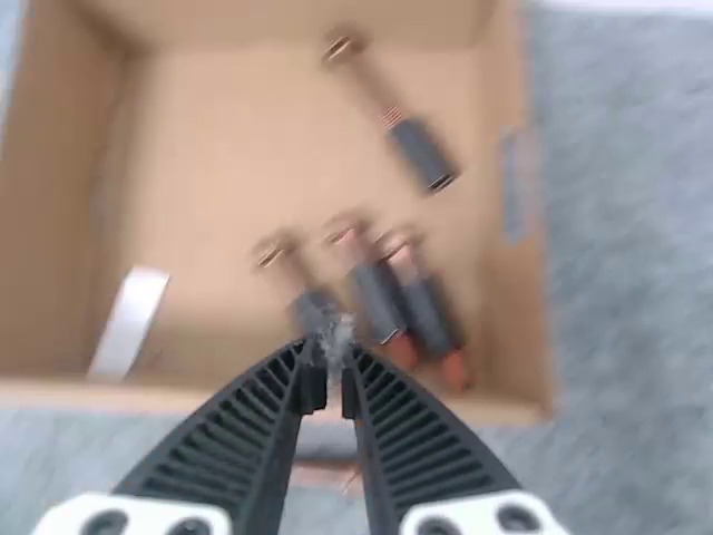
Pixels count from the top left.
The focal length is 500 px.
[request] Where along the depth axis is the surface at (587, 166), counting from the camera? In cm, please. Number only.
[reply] 24.2
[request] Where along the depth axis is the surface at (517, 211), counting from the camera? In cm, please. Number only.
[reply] 18.8
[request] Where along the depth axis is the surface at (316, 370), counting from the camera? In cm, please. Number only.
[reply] 11.7
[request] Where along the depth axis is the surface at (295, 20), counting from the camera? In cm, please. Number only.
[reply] 23.8
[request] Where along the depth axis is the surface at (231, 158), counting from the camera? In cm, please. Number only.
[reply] 24.4
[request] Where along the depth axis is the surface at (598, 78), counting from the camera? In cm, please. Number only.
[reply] 25.2
